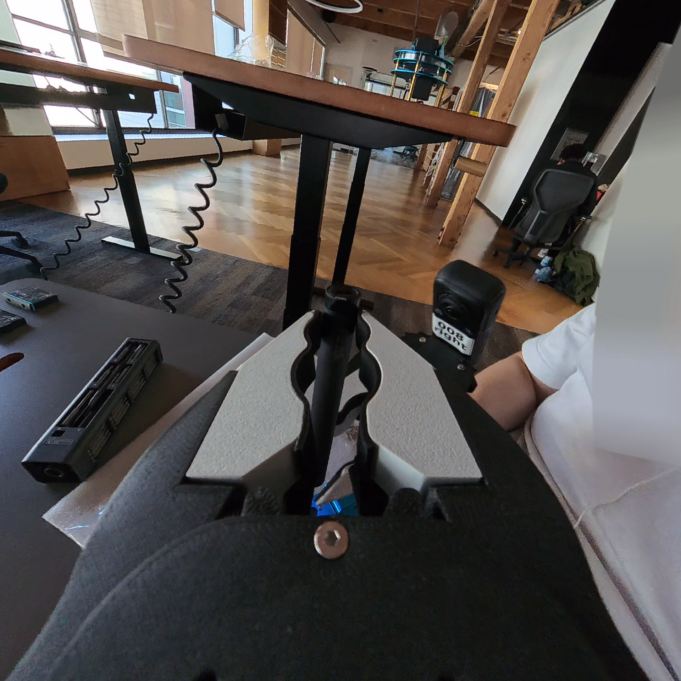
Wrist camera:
Relative to the camera, the point at [227, 478] sits at a depth of 6.4 cm.
Out of the point at [360, 287] and the point at [181, 463], the one further from the camera is the point at [360, 287].
Comparing the point at [349, 422] and the black screwdriver located at [328, 398], the more distant object is the point at [349, 422].
The real-world distance between the point at [559, 320] and the black screwdriver located at [328, 398] is approximately 298.3 cm.
As for the point at [103, 128] and the point at [559, 320], the farther away is the point at [103, 128].
